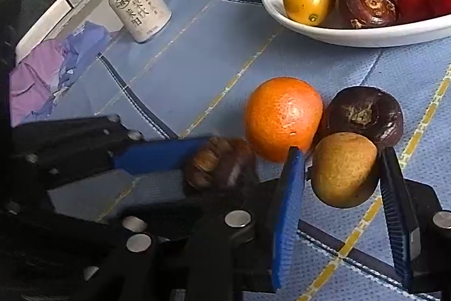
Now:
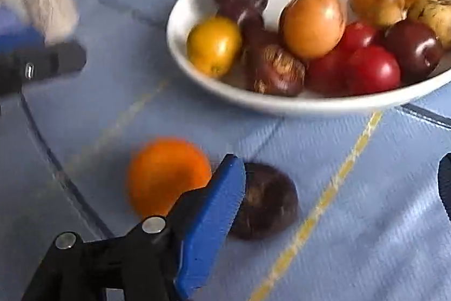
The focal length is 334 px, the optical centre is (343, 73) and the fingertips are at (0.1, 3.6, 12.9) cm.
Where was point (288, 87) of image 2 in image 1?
[382, 20]
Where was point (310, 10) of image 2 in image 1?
out of view
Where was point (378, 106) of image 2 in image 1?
out of view
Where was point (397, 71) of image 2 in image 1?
out of view
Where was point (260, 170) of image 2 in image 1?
[366, 90]
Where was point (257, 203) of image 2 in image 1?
[366, 120]
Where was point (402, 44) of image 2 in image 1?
out of view
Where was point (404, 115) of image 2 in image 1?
out of view
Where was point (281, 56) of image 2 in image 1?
out of view
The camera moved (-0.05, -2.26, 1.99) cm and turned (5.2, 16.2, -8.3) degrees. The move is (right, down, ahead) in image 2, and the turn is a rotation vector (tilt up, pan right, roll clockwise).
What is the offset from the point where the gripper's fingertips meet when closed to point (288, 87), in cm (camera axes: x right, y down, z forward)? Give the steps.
In image 1: (382, 20)
Lens distortion: small
Corrected for the turn = (382, 20) rotated by (-5.2, -16.2, 8.3) degrees = (292, 50)
Shift in y = 50 - 87 = -37 px
Pixels from centre = 50 - 73 = -23 px
Depth = (focal length · move down - pixels from centre · move ahead) / shift = (334 · (-2.26) - (-23) · 1.99) / (-37) = (-754.84 - (-45.77)) / (-37) = -709.07 / (-37) = 19.2 cm
Right of the camera = (x - centre x) · depth / focal length = (288 - 343) · 19.2 / 334 = -3.2 cm
Down from the camera = (y - centre y) · depth / focal length = (87 - 73) · 19.2 / 334 = 0.8 cm
From the fingertips = (right, down, depth) - fingertips = (-3.2, 0.8, 19.2) - (0.1, 3.6, 12.9) = (-3.3, -2.8, 6.3) cm
Between the fingers? no
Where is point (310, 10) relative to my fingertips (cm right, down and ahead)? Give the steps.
In image 1: out of view, so can't triangulate
Depth by eye ≈ 18.0 cm
Right of the camera = (x - centre x) · depth / focal length = (310 - 343) · 18.0 / 334 = -1.8 cm
Down from the camera = (y - centre y) · depth / focal length = (10 - 73) · 18.0 / 334 = -3.4 cm
From the fingertips = (right, down, depth) - fingertips = (-1.8, -3.4, 18.0) - (0.1, 3.6, 12.9) = (-1.9, -7.0, 5.1) cm
Between the fingers? no
